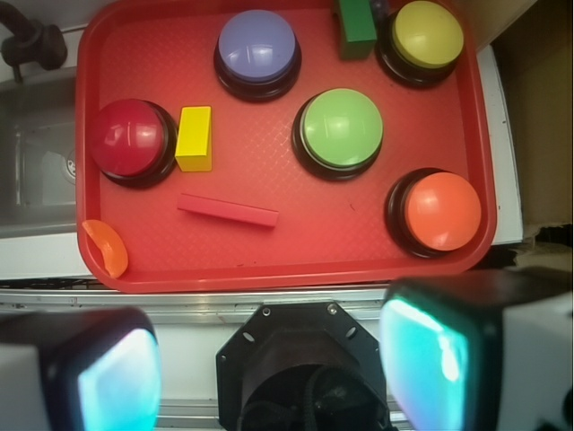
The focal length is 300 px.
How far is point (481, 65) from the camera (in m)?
0.301
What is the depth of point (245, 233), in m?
0.288
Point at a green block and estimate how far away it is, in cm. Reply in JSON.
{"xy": [357, 28], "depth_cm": 27.1}
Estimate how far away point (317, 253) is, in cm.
28.8
